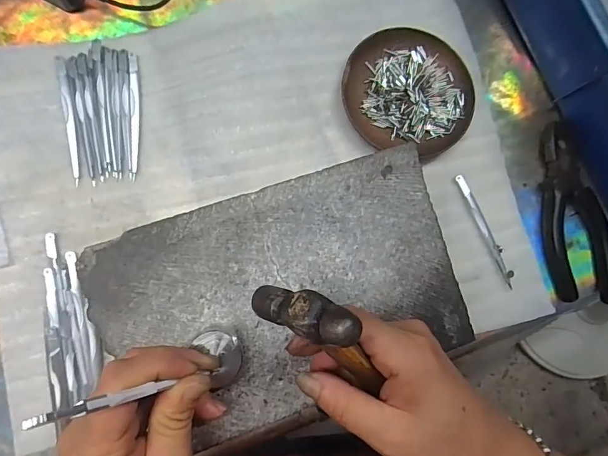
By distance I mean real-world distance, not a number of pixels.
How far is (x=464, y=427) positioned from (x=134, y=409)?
6.49 inches

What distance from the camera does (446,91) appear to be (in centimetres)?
35.2

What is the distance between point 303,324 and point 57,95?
0.291m

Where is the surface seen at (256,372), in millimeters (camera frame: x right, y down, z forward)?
(-31, 96, 257)

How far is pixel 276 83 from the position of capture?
12.81 inches

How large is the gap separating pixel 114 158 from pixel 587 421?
1148 millimetres

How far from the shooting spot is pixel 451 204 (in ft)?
1.140

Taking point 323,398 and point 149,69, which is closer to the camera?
point 323,398

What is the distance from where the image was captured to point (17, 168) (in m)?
0.306

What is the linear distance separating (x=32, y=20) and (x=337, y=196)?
301 mm

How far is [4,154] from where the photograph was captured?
1.006ft

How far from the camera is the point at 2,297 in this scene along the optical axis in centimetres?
29.5

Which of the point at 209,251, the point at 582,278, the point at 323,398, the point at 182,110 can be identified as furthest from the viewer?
the point at 582,278

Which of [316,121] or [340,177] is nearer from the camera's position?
[340,177]

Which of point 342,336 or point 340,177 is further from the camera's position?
point 340,177

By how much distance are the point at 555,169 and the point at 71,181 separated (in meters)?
0.420

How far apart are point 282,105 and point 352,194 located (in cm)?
10.8

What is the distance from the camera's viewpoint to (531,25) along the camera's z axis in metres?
0.356

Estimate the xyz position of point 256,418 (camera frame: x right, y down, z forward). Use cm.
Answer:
(-3.1, 12.5, 25.4)

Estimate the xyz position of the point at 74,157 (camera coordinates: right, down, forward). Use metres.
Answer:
(-0.186, -0.057, 0.311)

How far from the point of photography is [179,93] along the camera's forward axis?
1.057 feet

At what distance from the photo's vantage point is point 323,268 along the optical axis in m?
0.269

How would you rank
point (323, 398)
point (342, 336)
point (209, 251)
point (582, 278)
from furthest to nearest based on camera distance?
point (582, 278) → point (209, 251) → point (323, 398) → point (342, 336)
